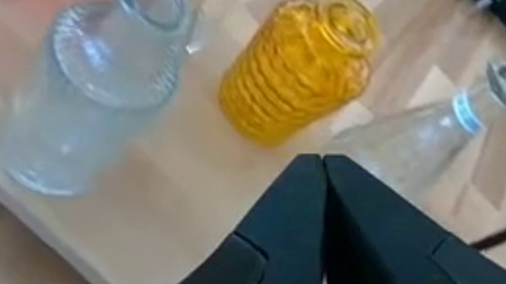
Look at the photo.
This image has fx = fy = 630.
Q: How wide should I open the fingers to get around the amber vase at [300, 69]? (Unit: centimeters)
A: Approx. 6.9 cm
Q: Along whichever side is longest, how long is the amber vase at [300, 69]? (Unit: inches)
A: Approx. 4.4 in
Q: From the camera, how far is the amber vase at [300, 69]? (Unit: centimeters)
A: Approx. 35.6 cm
